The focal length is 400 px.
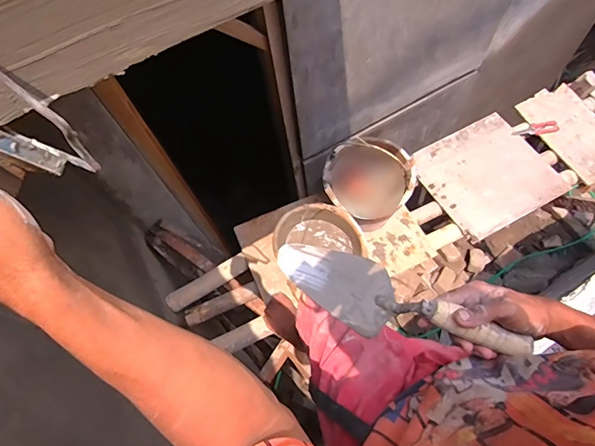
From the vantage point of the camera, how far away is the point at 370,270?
1.623ft

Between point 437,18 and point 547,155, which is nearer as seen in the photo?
point 437,18

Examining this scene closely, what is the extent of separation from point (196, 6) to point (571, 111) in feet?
5.54

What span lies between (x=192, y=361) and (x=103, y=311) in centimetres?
7.7

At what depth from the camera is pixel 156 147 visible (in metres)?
1.25

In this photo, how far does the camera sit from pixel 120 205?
1318 mm

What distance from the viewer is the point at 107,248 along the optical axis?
3.481 feet

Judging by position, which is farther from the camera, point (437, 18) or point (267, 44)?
point (437, 18)

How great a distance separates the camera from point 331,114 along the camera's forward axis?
1.49 metres

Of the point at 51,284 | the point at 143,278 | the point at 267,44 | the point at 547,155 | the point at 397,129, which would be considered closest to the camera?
the point at 51,284

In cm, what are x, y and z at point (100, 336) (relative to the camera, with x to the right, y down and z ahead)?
(-12.7, 7.3, 27.0)

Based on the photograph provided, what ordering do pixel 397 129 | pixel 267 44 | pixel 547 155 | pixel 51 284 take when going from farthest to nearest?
1. pixel 397 129
2. pixel 547 155
3. pixel 267 44
4. pixel 51 284

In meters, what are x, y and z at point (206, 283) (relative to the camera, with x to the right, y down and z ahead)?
(-0.296, 0.197, 1.342)

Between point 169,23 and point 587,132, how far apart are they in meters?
1.67

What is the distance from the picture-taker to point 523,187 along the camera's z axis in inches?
55.31

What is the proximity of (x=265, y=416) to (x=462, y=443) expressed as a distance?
15.6 centimetres

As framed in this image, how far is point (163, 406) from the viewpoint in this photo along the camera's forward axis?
11.74 inches

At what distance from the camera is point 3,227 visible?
232 mm

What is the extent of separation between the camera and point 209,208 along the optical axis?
2182 millimetres

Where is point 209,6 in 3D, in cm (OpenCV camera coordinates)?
(-7.1, -17.4, 33.0)

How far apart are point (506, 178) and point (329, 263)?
120.9 centimetres

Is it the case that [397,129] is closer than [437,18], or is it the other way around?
[437,18]

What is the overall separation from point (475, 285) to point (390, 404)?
213mm
